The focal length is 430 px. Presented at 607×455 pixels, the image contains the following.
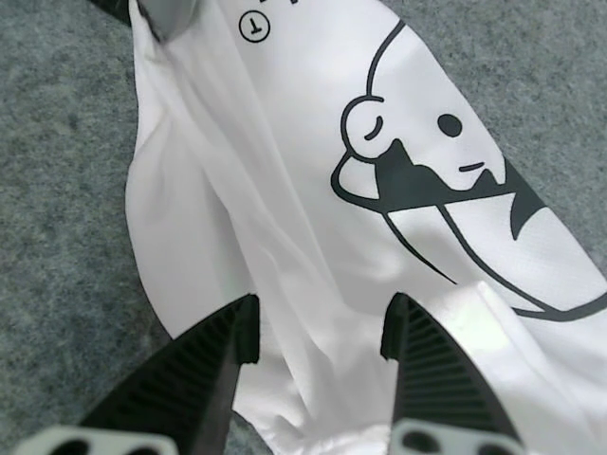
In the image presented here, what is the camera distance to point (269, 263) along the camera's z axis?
0.471 ft

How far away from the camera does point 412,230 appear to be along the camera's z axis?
153mm

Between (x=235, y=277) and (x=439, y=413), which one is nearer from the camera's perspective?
(x=439, y=413)

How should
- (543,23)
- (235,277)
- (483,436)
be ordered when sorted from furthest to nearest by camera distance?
(543,23) → (235,277) → (483,436)

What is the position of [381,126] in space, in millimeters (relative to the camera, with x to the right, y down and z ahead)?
(27, -38, 161)

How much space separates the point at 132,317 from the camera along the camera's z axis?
5.80 inches

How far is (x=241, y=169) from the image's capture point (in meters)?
0.148

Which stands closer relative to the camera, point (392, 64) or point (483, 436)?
point (483, 436)

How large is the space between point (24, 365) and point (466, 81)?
19.7 cm

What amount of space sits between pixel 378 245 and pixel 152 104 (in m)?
0.096

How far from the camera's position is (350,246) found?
150 mm

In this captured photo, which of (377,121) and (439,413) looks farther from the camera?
(377,121)

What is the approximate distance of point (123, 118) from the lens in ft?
0.527

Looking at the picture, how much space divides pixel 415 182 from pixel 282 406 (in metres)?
0.090

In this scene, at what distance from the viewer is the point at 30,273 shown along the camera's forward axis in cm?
14.6

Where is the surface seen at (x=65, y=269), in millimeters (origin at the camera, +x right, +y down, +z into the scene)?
(-84, 14, 148)

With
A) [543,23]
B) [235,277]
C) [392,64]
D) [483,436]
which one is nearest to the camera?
[483,436]

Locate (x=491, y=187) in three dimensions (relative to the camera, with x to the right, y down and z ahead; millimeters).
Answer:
(69, -15, 163)

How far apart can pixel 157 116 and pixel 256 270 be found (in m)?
0.066

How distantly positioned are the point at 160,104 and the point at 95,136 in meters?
0.028

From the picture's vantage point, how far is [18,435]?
0.135 metres

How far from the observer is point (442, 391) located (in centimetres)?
8.7

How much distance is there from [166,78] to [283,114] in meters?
0.044
